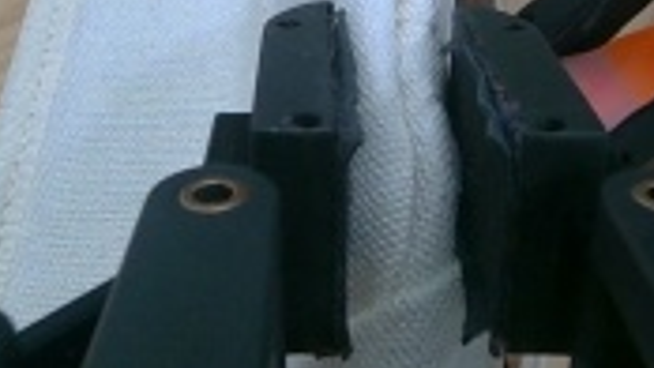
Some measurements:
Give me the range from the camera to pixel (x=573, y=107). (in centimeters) Around 8.7cm.
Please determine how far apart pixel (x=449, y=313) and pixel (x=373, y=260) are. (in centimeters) Just about 1.3cm.
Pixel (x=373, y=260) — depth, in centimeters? That's 10.2cm.
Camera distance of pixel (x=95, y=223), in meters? That's 0.172m.
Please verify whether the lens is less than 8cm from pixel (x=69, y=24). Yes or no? No
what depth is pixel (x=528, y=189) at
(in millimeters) 84mm or so.
